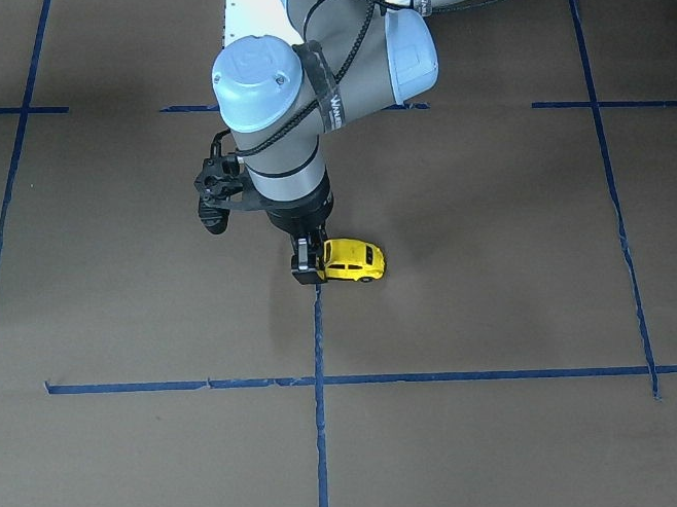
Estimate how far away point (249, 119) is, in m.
0.60
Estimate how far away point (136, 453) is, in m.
0.79
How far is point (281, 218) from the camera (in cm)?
73.7
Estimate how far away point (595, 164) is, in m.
0.98
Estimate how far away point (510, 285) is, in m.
0.90
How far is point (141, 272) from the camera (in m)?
0.88
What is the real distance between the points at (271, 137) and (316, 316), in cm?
29.6
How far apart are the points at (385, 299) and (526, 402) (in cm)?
20.9
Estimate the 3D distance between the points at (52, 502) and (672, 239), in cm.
81.5
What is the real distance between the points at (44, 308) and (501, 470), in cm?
57.1
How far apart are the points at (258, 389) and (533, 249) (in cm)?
39.1
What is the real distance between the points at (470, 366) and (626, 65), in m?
0.54
